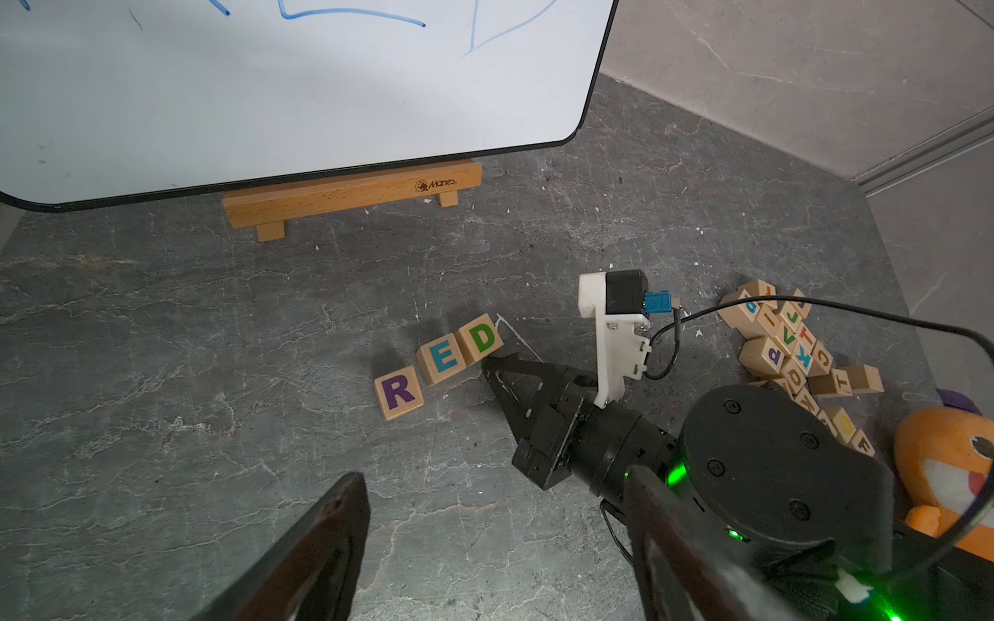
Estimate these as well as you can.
tcp to the wooden stand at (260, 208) along the approach axis, how far Answer: 17.3 cm
Give the lateral move that would center the gripper on the wooden stand. Answer: Left: 15.9 cm
